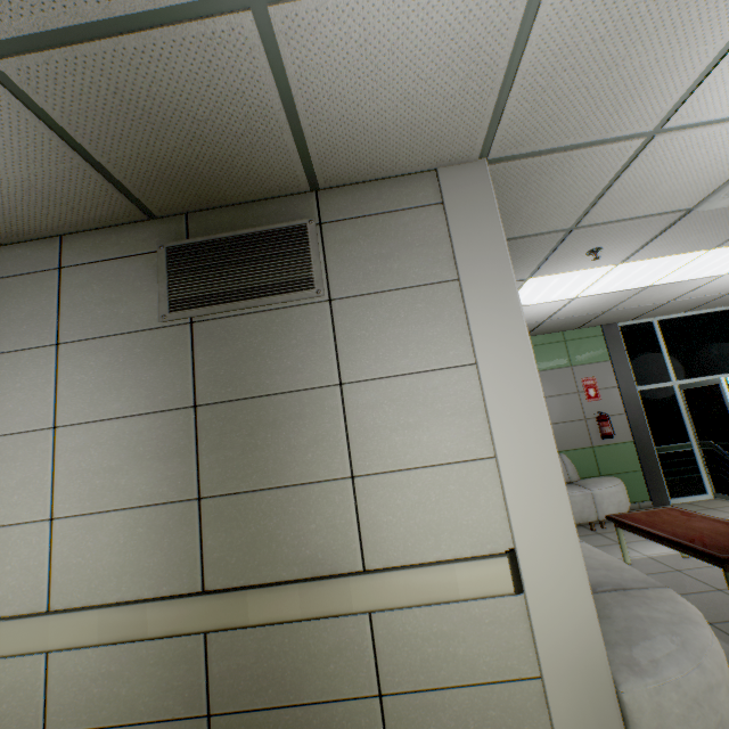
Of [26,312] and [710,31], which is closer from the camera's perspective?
[710,31]

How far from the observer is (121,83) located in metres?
1.44

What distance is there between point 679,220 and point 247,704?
4653mm

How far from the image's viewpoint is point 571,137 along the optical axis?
2.06m

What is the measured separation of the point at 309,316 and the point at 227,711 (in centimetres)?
196

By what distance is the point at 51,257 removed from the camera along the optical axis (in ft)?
7.42

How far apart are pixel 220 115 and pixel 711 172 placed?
3.25 meters

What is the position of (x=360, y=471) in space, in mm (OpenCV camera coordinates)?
(-21, 549, 1880)

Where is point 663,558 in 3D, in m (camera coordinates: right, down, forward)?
(3.44, 2.23, 4.19)

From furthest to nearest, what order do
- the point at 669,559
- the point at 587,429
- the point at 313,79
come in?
the point at 587,429
the point at 669,559
the point at 313,79

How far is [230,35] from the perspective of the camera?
133 cm

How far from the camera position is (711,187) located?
2.77m

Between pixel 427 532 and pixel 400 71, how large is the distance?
2095 mm

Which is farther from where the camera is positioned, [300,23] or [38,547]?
[38,547]

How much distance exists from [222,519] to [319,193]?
193 cm

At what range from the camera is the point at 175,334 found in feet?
6.89

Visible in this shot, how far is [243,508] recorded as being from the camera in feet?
6.19

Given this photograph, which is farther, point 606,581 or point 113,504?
point 606,581

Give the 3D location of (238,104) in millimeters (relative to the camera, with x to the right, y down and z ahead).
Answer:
(-548, -1134, 1588)

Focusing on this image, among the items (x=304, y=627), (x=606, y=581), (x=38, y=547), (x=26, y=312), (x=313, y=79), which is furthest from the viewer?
(x=606, y=581)

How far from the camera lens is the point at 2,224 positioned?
210 cm

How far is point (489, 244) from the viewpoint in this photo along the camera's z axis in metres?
2.04

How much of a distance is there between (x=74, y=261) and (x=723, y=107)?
3846 millimetres
